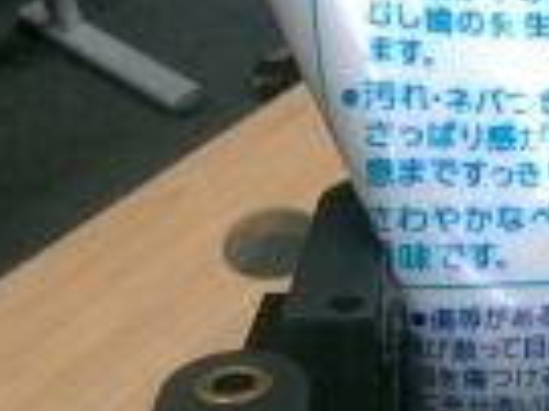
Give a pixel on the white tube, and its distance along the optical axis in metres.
(526, 75), 0.083 m
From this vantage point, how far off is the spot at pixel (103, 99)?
1.711 m.
